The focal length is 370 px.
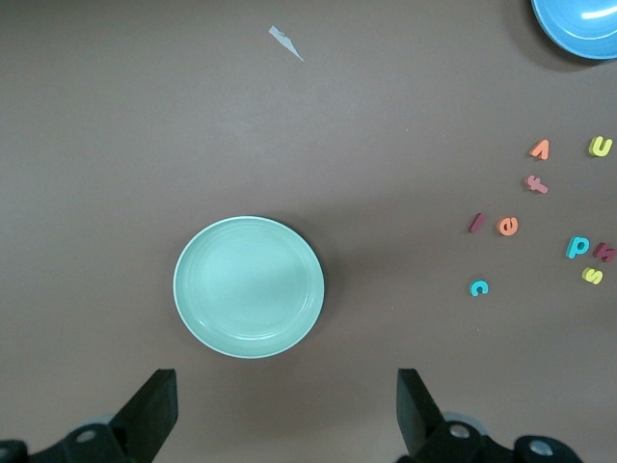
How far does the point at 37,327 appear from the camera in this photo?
517 millimetres

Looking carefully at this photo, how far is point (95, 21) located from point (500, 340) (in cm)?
68.6

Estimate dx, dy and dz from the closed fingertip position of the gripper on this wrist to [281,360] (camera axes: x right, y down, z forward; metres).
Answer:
(-0.034, 0.119, 0.378)

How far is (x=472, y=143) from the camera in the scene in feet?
1.611

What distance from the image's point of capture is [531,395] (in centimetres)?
57.3

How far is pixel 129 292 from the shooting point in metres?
0.513

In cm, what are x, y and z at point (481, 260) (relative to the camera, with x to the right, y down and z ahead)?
(24.0, 3.5, 52.4)

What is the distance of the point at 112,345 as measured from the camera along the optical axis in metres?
0.527

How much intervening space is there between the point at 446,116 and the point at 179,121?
34.2cm

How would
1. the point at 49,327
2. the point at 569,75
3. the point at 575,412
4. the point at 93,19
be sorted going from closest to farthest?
the point at 93,19, the point at 569,75, the point at 49,327, the point at 575,412

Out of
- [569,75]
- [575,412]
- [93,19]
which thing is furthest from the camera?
[575,412]

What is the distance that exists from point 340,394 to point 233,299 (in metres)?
0.218

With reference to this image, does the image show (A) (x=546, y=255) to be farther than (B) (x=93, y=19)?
Yes

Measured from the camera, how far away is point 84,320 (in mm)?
518

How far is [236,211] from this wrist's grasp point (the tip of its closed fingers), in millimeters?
357

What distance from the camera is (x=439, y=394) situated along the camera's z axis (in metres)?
0.565

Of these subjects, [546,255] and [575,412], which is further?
[575,412]

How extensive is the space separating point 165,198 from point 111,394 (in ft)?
0.995

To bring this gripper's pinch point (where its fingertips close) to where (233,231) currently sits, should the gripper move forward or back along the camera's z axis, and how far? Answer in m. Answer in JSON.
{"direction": "forward", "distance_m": 0.328}

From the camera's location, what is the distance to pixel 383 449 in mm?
581

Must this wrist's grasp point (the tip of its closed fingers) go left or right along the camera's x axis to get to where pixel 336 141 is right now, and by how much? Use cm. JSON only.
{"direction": "right", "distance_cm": 4.3}

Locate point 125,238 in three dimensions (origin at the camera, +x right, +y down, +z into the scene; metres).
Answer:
(-0.248, 0.004, 0.497)

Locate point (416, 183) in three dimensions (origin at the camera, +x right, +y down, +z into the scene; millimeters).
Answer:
(141, -69, 499)

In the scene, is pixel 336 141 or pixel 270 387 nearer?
pixel 336 141

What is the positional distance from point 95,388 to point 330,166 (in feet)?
1.521

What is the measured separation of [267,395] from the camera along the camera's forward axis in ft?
1.814

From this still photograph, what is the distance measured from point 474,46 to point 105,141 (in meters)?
0.482
